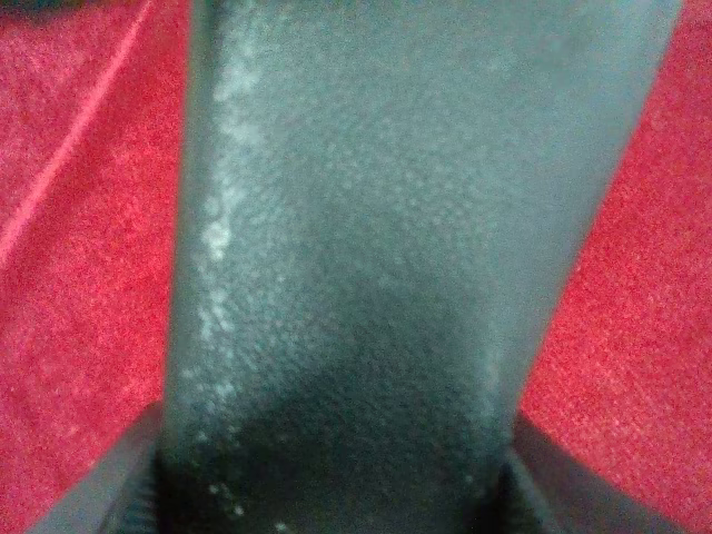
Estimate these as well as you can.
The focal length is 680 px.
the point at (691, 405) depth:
10.1 inches
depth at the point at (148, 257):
12.2 inches
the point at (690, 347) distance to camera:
10.2 inches
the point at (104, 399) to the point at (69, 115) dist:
5.6 inches
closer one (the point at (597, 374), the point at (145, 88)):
the point at (597, 374)
